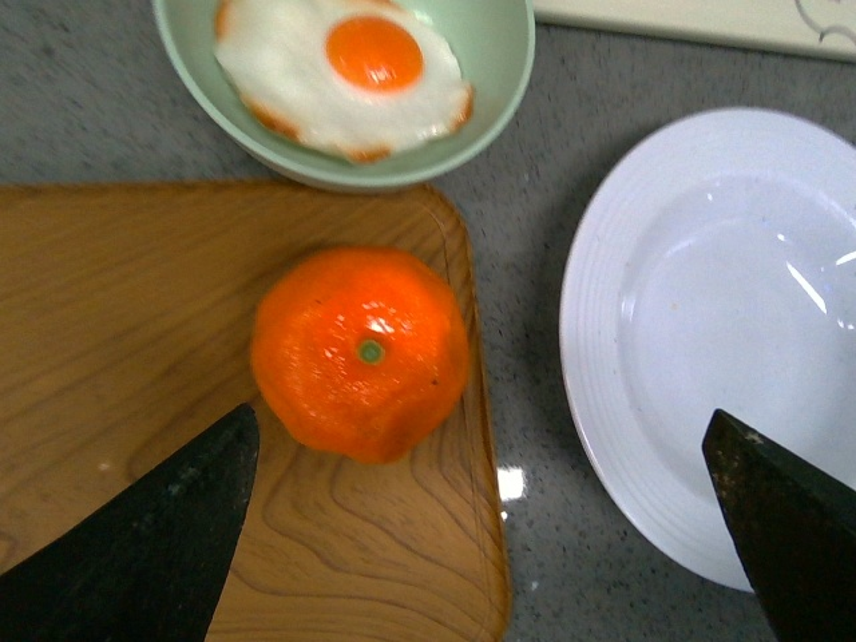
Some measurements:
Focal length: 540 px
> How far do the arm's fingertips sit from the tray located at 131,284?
approximately 16.1 cm
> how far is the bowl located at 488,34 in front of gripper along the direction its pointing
approximately 16.9 cm
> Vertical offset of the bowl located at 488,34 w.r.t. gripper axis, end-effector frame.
up 6.3 cm
